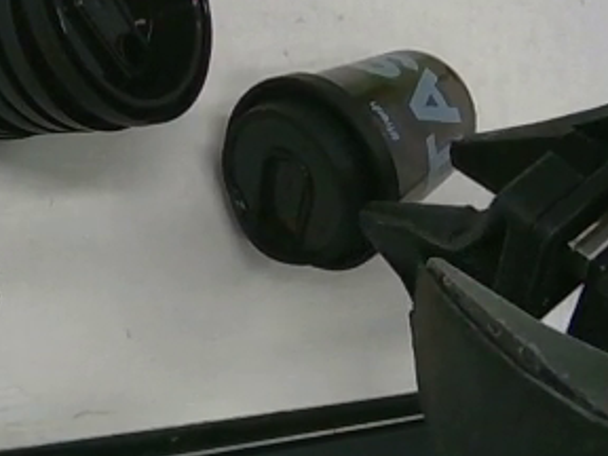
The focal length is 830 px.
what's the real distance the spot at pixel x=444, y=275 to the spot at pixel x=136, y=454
Roughly 10.4 in.
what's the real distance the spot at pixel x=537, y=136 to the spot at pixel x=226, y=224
Roughly 6.1 in.
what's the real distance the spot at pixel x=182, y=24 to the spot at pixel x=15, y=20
Roughly 3.0 in.
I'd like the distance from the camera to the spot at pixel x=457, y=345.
I'd say 4.8 in.
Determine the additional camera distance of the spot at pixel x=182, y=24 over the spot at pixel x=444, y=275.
Just about 6.7 in.
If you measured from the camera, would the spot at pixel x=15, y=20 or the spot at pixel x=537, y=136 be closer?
The spot at pixel x=15, y=20.
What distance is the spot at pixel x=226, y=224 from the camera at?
Depth: 15.4 in.
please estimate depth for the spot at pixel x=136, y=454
I'd estimate 14.3 in.
